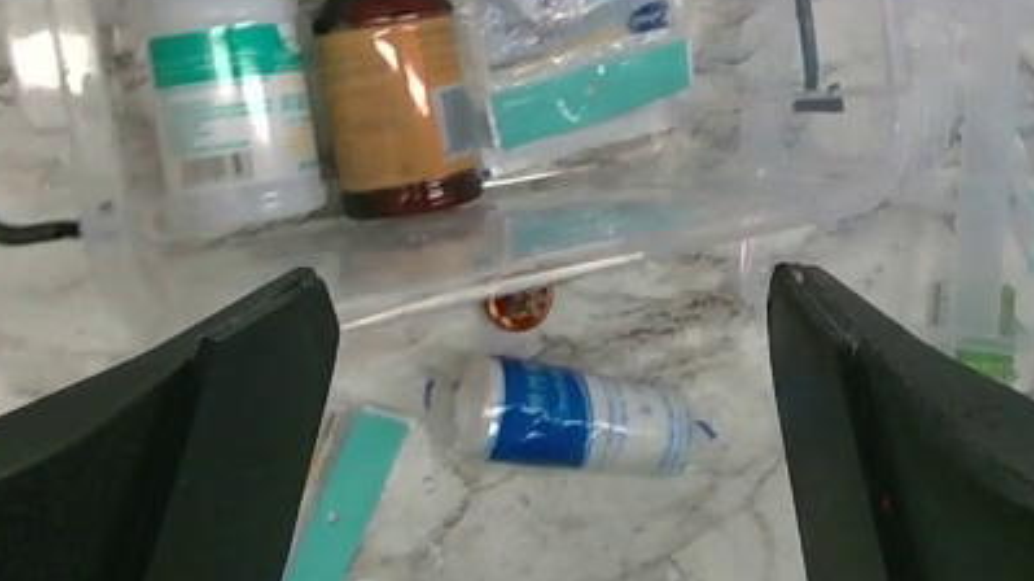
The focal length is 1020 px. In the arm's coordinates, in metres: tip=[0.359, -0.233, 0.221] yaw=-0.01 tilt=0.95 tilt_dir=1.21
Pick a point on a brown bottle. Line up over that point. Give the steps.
Brown bottle: pixel (390, 63)
Where the gripper would land: (297, 217)
Error right in the picture ~ 0.019 m
Error up in the picture ~ 0.047 m
Picture right, in the arm's axes = (cos(yaw), sin(yaw)) = (cos(-0.01), sin(-0.01)) = (1.000, -0.010)
Picture up, in the arm's axes = (-sin(yaw), cos(yaw)) = (0.010, 1.000)
Move = error right * picture right + error up * picture up = 0.019 * (1.000, -0.010) + 0.047 * (0.010, 1.000) = (0.019, 0.047) m
Goal = tip + move = (0.359, -0.233) + (0.019, 0.047) = (0.378, -0.186) m
Distance to move = sqrt(0.019**2 + 0.047**2) = 0.051 m
Lined up to begin with (within 0.02 m)? 0.051 >= 0.02, so no
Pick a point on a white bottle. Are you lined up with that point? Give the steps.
White bottle: pixel (229, 71)
Where the gripper would land: (297, 217)
Error right in the picture ~ -0.026 m
Error up in the picture ~ 0.044 m
Picture right, in the arm's axes = (cos(yaw), sin(yaw)) = (cos(-0.01), sin(-0.01)) = (1.000, -0.010)
Picture up, in the arm's axes = (-sin(yaw), cos(yaw)) = (0.010, 1.000)
Move = error right * picture right + error up * picture up = -0.026 * (1.000, -0.010) + 0.044 * (0.010, 1.000) = (-0.026, 0.044) m
Goal = tip + move = (0.359, -0.233) + (-0.026, 0.044) = (0.333, -0.189) m
Distance to move = sqrt((-0.026)**2 + 0.044**2) = 0.051 m
Lined up (within 0.02 m)? 0.051 >= 0.02, so no
